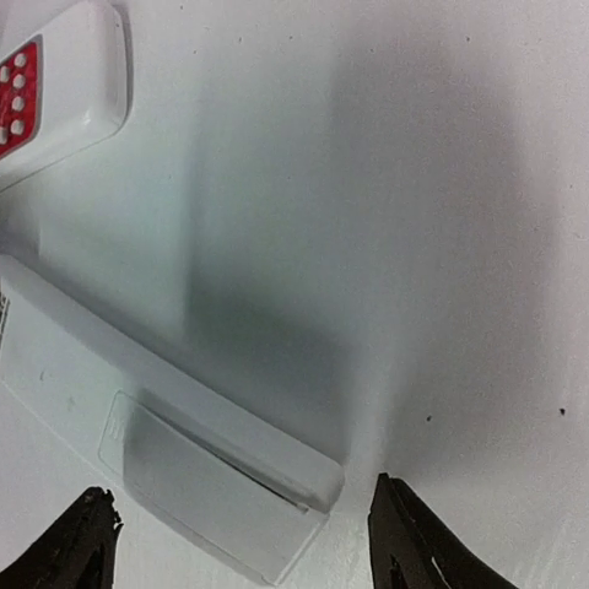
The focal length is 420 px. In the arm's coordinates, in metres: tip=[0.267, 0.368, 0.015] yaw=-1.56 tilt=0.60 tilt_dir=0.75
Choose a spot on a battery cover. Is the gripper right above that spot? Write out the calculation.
Battery cover: at (184, 473)
Going straight down, the gripper lands at: (240, 510)
Error right in the picture ~ -0.013 m
Error up in the picture ~ 0.008 m
Picture right, in the arm's axes = (cos(yaw), sin(yaw)) = (cos(-1.56), sin(-1.56)) = (0.011, -1.000)
Picture up, in the arm's axes = (-sin(yaw), cos(yaw)) = (1.000, 0.011)
Move = error right * picture right + error up * picture up = -0.013 * (0.011, -1.000) + 0.008 * (1.000, 0.011) = (0.008, 0.013) m
Target = tip + move = (0.267, 0.368) + (0.008, 0.013) = (0.275, 0.381) m
Distance to move = sqrt(0.008**2 + 0.013**2) = 0.015 m
Lined up (within 0.02 m)? 0.015 < 0.02, so yes
